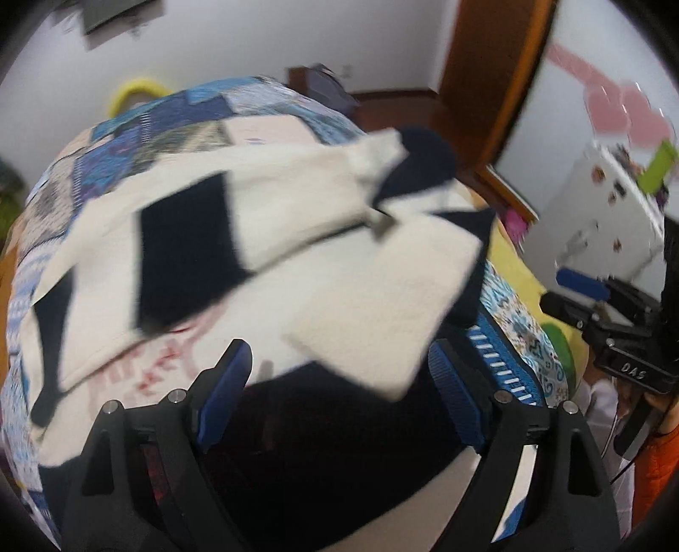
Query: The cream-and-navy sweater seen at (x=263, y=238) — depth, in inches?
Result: 7.6 in.
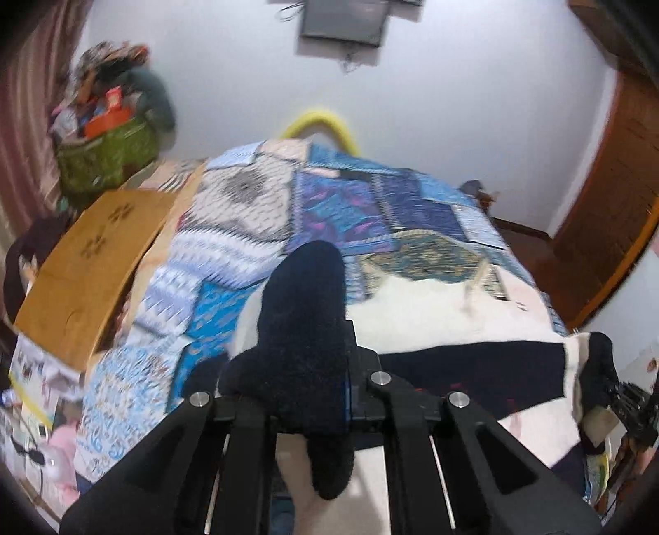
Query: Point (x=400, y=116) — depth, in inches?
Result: 45.5 in.
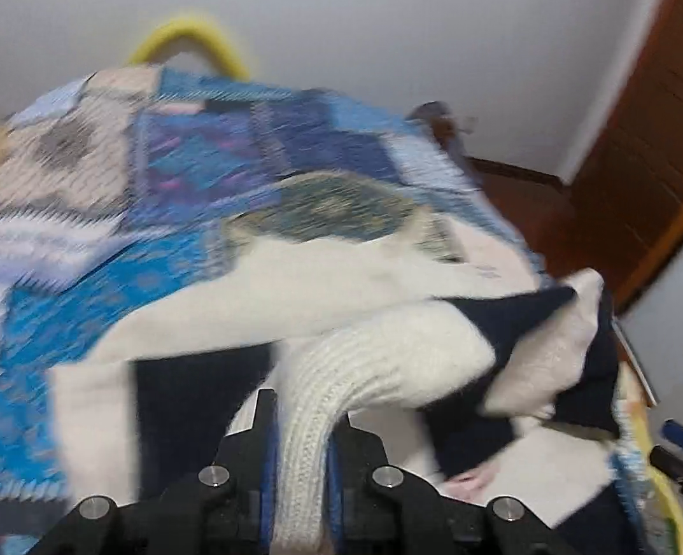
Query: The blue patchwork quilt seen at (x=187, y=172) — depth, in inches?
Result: 18.5 in.
